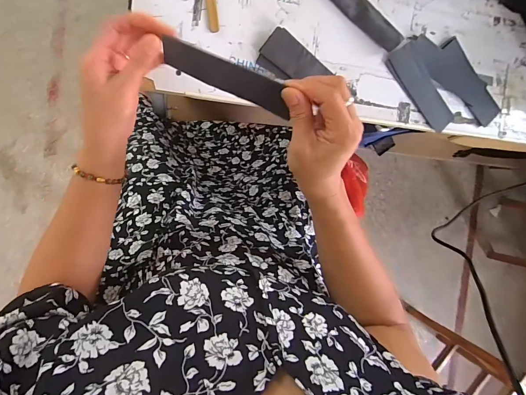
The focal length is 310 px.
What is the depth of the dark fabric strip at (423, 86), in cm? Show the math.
Edge pixels: (396, 47), (441, 131)
Actual size ≈ 15.2 cm
Size in the image = √((441 − 396)² + (131 − 47)²) = 95 px
Depth = focal length × actual size ÷ size in the image = 310 × 15.2 ÷ 95 = 49.6 cm
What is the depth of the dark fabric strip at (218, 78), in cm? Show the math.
Edge pixels: (162, 47), (285, 103)
Actual size ≈ 13.9 cm
Size in the image = √((285 − 162)² + (103 − 47)²) = 135 px
Depth = focal length × actual size ÷ size in the image = 310 × 13.9 ÷ 135 = 31.9 cm
